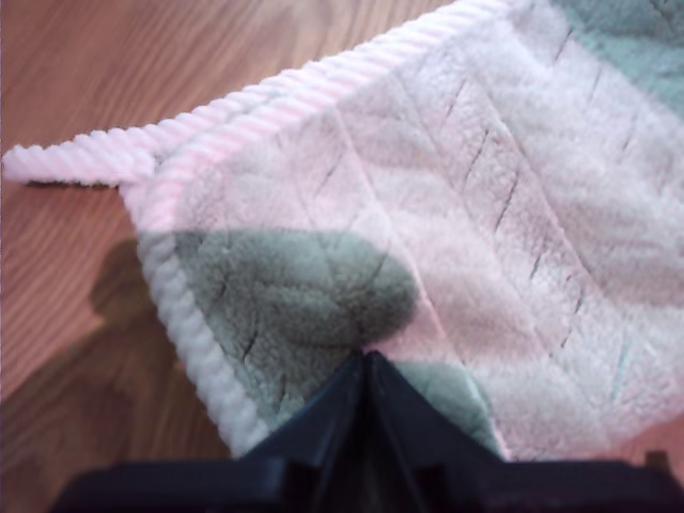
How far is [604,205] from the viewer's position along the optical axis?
13.7 centimetres

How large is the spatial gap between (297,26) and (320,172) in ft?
0.198

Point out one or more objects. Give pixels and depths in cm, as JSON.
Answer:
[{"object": "beaded hem", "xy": [191, 320], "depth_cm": 13.7}]

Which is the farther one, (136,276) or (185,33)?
(185,33)

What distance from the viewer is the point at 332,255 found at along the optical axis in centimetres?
13.9

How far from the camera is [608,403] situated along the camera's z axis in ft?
0.402

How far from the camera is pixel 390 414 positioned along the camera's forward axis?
95 mm

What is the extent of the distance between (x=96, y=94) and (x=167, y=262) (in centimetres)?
7.2

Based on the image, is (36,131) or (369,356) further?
(36,131)

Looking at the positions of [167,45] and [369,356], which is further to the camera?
[167,45]

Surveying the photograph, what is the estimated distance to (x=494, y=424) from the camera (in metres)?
0.124

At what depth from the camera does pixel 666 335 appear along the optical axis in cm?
12.6

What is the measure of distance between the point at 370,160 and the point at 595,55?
0.263 feet

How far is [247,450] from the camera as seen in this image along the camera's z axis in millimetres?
124

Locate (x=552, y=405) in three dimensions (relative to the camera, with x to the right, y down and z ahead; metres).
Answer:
(0.052, 0.037, 0.124)

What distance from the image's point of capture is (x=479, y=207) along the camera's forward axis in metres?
0.142

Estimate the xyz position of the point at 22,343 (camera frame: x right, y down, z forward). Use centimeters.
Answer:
(-9.7, 2.4, 14.4)
